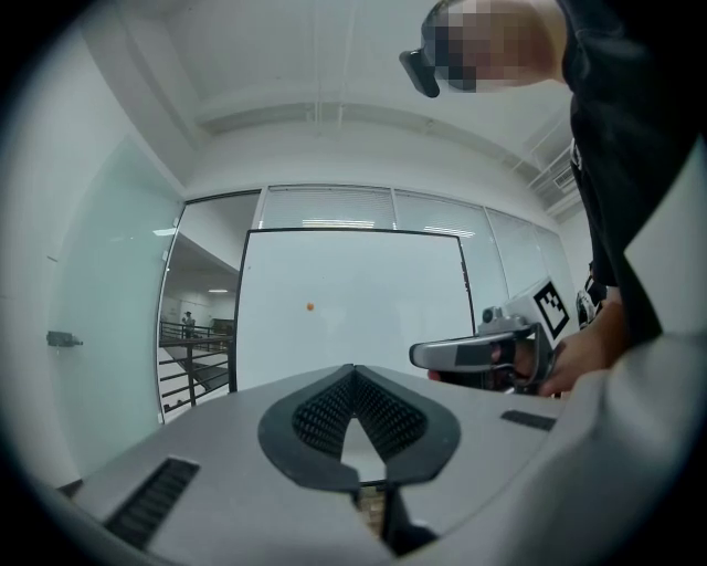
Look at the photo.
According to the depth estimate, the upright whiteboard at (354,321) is 73cm from the camera.
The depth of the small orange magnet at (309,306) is 72cm.
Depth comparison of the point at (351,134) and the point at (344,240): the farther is the point at (351,134).
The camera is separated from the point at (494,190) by 157cm.
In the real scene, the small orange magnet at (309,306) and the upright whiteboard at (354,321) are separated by 21cm, point to point.
